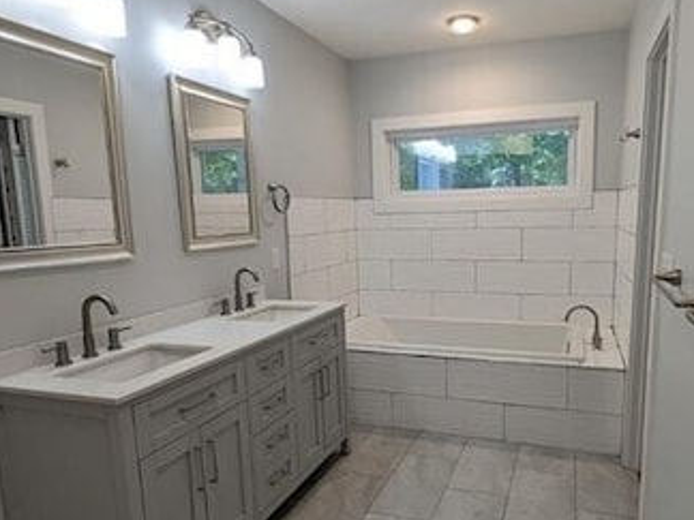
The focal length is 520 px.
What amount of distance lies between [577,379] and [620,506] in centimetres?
66

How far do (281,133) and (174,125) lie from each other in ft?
2.86

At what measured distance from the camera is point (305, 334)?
237cm

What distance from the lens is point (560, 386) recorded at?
104 inches

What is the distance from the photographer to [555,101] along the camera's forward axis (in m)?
3.41

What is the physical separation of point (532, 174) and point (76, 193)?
284 cm

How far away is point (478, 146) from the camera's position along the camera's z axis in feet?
12.4

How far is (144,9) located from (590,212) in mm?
2773

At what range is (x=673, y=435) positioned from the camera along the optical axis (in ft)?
4.62

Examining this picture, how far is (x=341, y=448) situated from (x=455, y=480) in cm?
64

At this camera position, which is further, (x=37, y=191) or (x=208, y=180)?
(x=208, y=180)

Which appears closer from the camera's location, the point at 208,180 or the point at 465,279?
the point at 208,180

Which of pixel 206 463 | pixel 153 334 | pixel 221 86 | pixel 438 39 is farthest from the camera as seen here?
pixel 438 39

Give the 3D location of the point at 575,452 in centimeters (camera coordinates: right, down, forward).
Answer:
(124, 104, 260)

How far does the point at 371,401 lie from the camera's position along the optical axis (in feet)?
10.2

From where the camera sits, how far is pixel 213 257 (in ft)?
8.47

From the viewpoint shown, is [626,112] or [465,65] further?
[465,65]

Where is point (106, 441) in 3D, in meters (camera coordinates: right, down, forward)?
(-0.65, 0.51, 1.49)

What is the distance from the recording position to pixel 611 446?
8.31ft

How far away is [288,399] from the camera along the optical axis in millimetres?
2220

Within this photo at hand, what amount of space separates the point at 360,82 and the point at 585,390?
2678 mm

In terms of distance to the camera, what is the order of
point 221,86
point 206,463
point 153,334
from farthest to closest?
point 221,86, point 153,334, point 206,463

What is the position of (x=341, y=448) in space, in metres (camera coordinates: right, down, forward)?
(-0.01, 1.02, 2.75)
